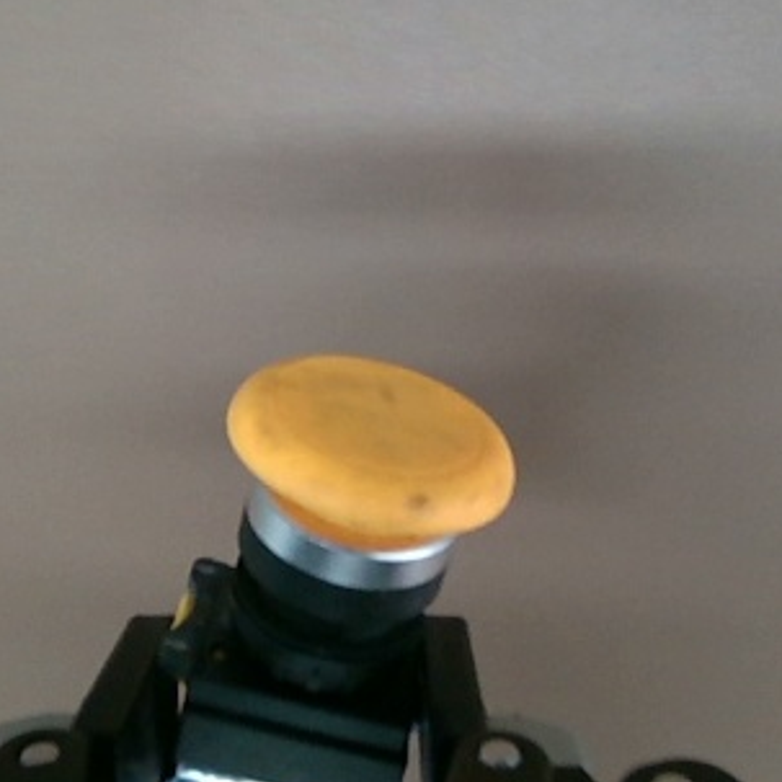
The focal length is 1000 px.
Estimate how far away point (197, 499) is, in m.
0.399
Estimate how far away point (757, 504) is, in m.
0.374
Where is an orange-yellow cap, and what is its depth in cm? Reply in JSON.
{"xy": [370, 450], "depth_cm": 13.4}
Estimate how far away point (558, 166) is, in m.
0.355
